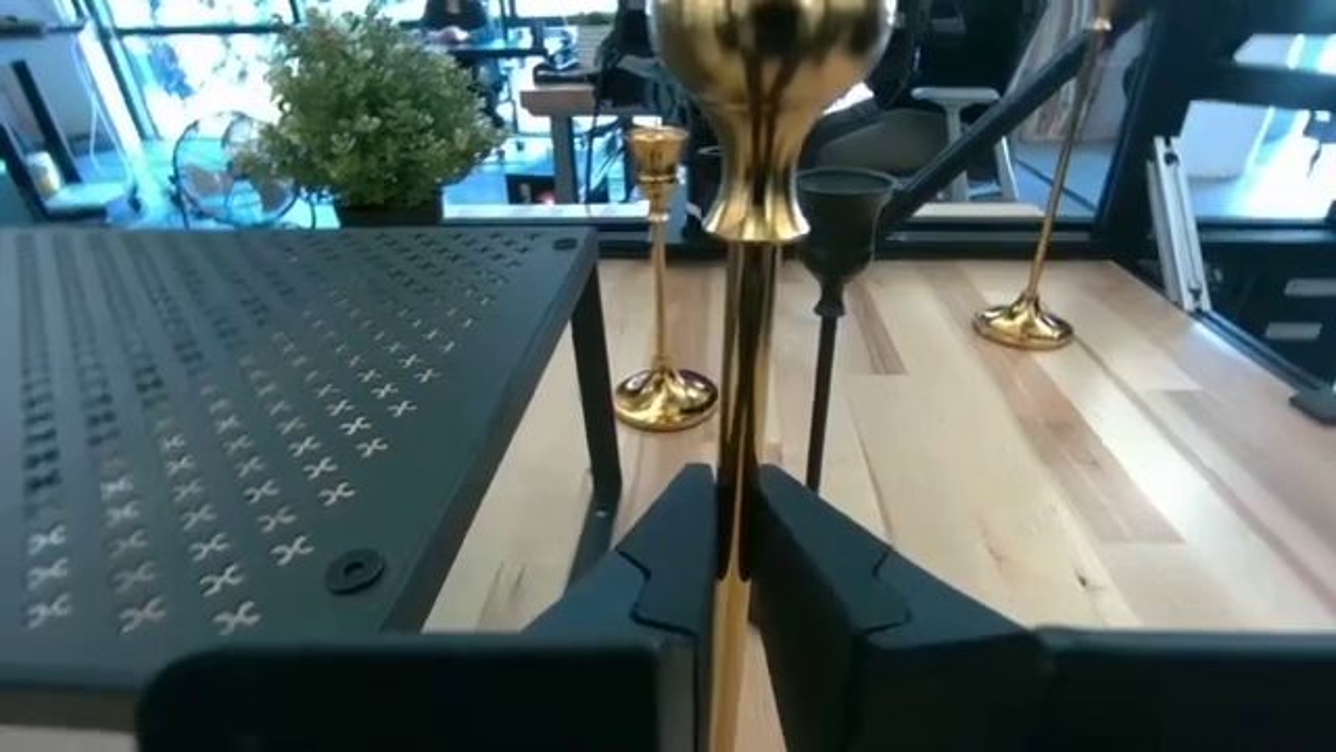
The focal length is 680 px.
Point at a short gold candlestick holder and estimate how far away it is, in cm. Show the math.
Position in the image: (664, 397)
Edge pixels: (665, 128), (665, 431)
Size in pixels = 431 − 128 = 303 px
Physical size ≈ 17.5 cm
Depth = focal length × physical size / size in pixels = 680 × 17.5 / 303 = 39.3 cm
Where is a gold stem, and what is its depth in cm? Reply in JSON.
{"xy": [1046, 237], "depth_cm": 48.1}
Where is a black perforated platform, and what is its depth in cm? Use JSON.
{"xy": [266, 383], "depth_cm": 19.4}
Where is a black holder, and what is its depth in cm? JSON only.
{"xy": [842, 191], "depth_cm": 21.8}
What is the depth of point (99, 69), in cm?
386.4
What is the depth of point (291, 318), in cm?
23.3
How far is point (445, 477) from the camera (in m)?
0.145
